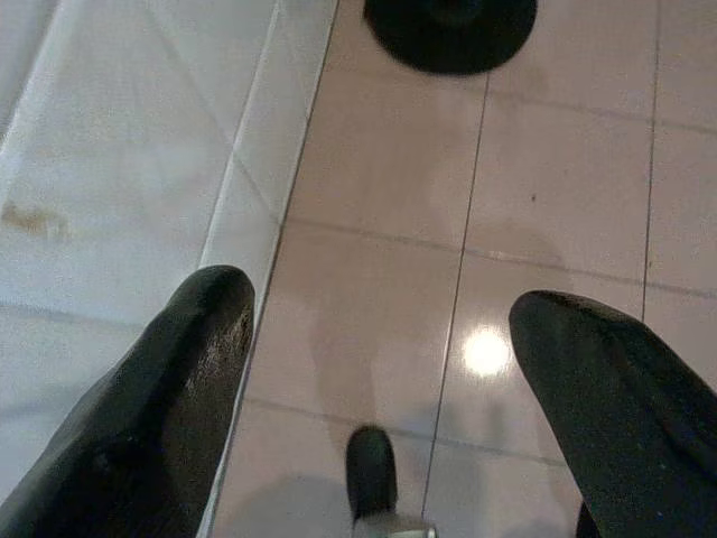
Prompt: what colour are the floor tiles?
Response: the floor tiles are a pale pink.

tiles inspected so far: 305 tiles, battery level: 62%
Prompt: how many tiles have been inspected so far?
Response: 305 tiles have been inspected so far.

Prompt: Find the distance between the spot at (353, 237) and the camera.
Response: 27.6 in

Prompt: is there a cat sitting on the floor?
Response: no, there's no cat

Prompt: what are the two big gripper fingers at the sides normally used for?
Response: grabbing and holding things

